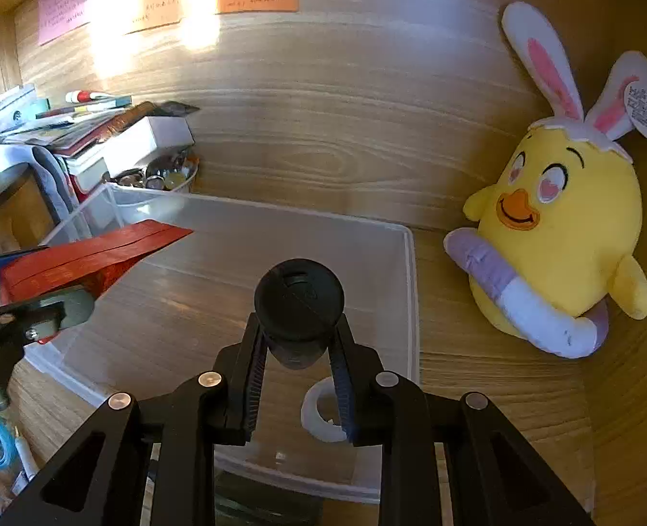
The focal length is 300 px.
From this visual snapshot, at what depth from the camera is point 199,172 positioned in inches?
12.33

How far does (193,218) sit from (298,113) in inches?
5.57

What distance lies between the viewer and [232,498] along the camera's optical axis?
101 mm

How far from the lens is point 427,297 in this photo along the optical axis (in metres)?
0.250

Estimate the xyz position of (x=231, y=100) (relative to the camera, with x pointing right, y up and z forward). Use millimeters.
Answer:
(-89, 163, 255)

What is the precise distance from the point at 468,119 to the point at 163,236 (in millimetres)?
274

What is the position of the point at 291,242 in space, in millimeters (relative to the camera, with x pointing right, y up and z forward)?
(-23, 15, 214)

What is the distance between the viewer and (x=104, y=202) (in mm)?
204

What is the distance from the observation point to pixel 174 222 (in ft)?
0.726

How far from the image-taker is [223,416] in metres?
0.065

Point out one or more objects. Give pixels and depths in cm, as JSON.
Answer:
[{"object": "round cap", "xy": [298, 306], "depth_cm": 8.8}]

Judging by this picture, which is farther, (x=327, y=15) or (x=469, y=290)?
(x=469, y=290)

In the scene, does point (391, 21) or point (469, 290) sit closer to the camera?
point (391, 21)

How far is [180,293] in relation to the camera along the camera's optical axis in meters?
0.227

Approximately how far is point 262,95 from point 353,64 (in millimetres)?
92

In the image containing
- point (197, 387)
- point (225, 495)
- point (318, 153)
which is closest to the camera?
point (197, 387)

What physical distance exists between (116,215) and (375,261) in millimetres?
232

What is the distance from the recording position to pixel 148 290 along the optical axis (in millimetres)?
226
